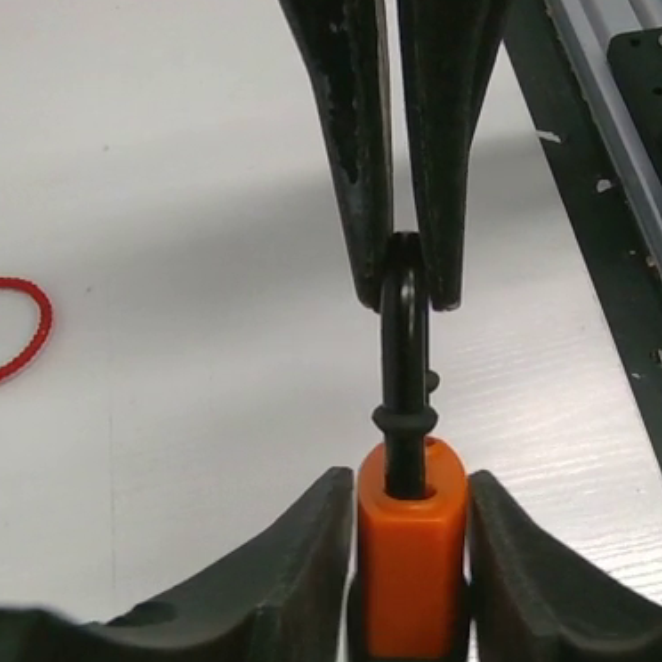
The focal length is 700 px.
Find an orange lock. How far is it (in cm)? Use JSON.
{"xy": [411, 541], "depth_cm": 10.9}
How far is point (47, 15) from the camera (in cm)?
43.1
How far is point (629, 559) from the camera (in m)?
0.29
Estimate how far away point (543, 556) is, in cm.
9.7
